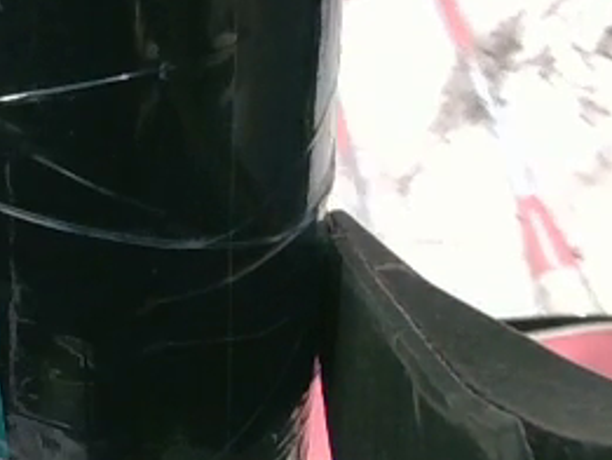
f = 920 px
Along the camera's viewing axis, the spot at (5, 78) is 92mm out.
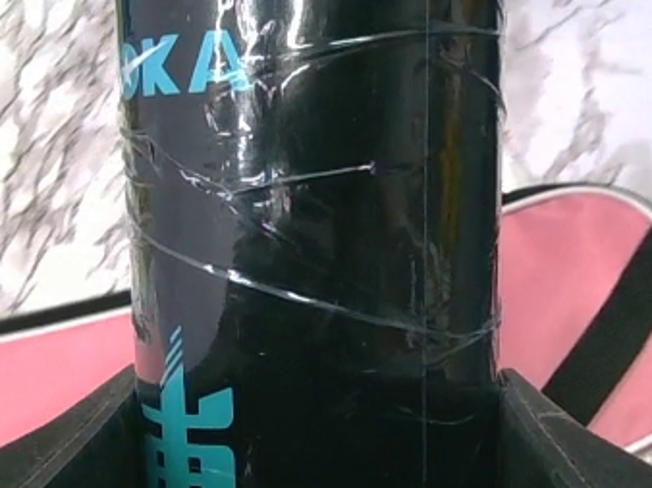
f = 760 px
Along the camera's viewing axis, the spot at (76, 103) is 394mm out.
